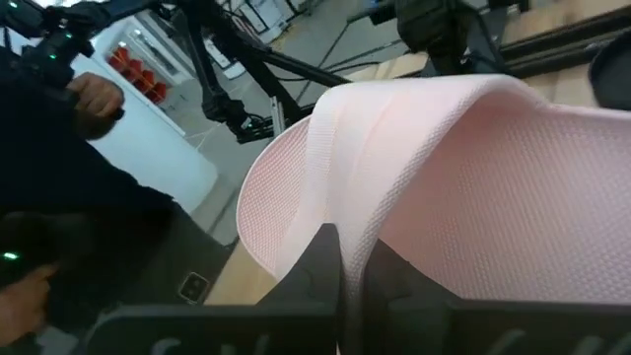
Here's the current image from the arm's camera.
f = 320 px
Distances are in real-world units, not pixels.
> Give an estimate of the distance between pixel (x=203, y=187) and pixel (x=599, y=185). Roughly is fine.
326 cm
> Camera-wise, pixel (x=386, y=34) or pixel (x=321, y=169), which is closer?
Pixel (x=321, y=169)
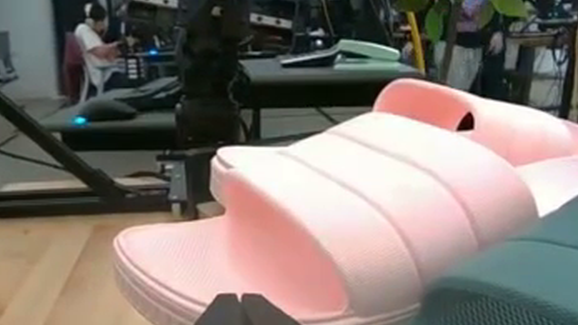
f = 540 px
> Give an estimate of the distance between pixel (x=313, y=194) and pixel (x=4, y=244). Roughly is fine.
58 cm
> Camera-wise, pixel (x=333, y=187) or pixel (x=115, y=95), which is closer?
Pixel (x=333, y=187)
